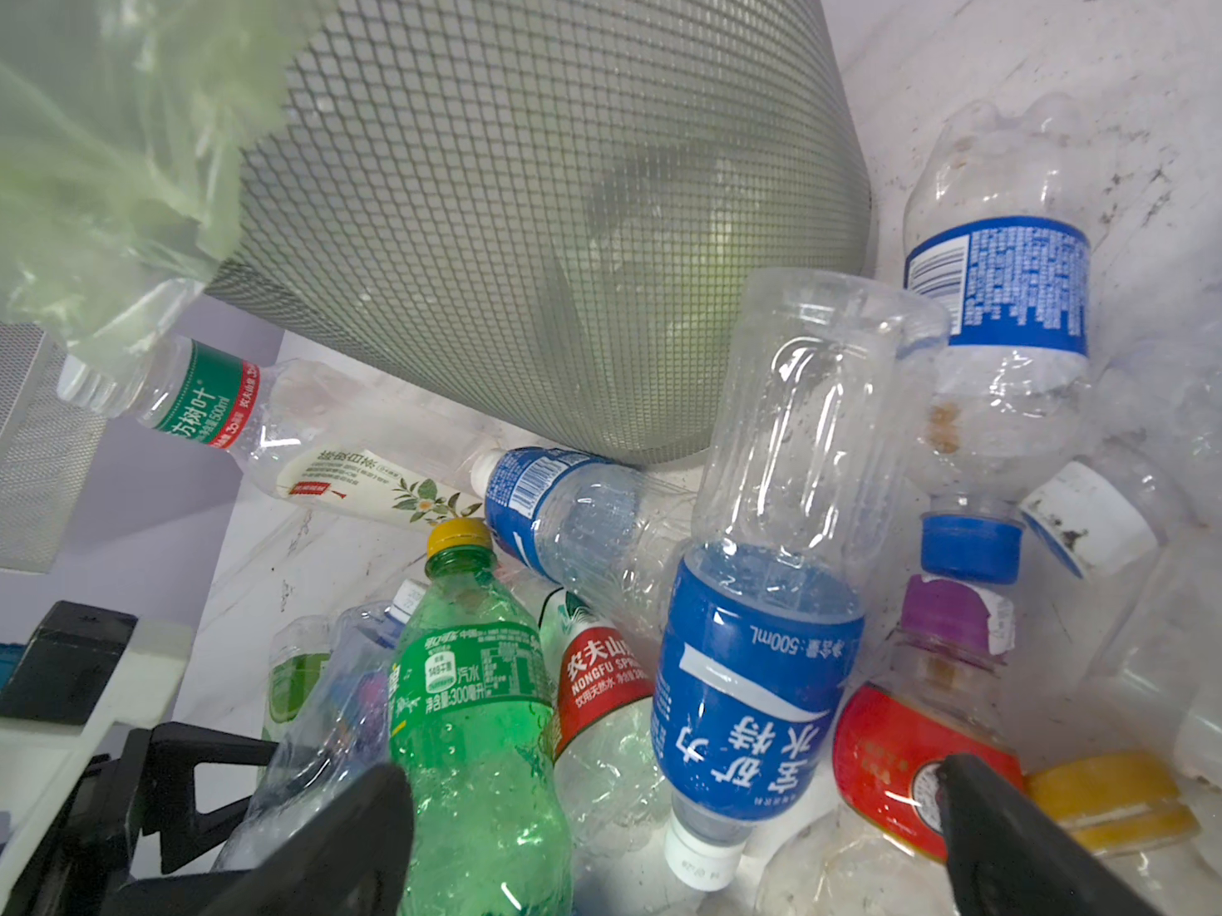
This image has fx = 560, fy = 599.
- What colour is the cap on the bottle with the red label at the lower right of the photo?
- Purple
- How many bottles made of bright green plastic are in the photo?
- There is one bright green plastic bottle.
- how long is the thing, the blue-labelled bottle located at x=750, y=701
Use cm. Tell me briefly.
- Best guess, 21.0 centimetres.
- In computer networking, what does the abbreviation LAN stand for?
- Local area network
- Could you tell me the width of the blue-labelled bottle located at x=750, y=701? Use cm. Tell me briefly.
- About 6.2 centimetres.
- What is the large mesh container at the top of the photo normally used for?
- It is normally used as a bin for holding rubbish.
